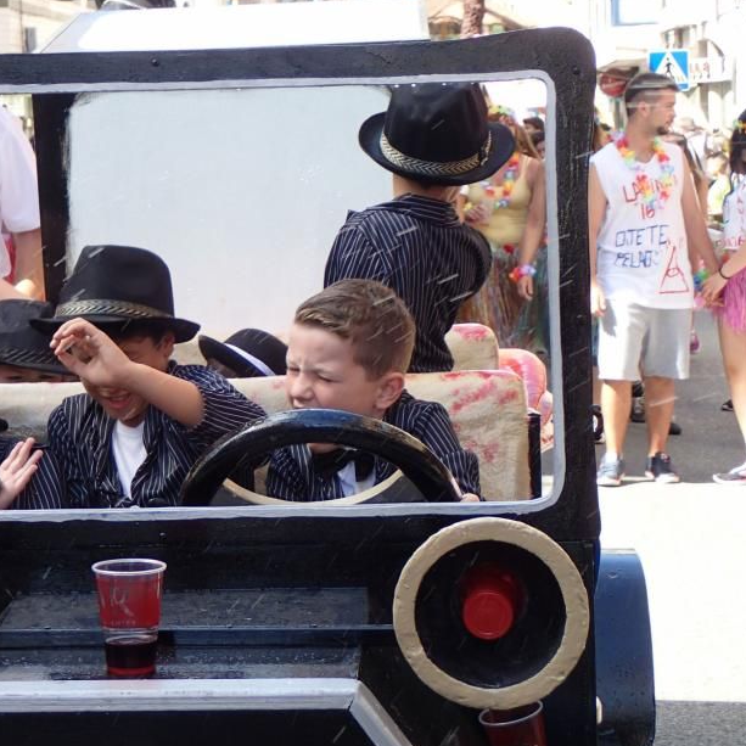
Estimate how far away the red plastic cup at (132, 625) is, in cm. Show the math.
Opposite edges: (128, 558), (128, 678)
Real size: about 14.9 cm
Size in pixels = 678 - 558 = 120 px
Focal length: about 1610 px
Distance = focal length * real size / size in pixels = 1610 * 14.9 / 120 = 199.9 cm
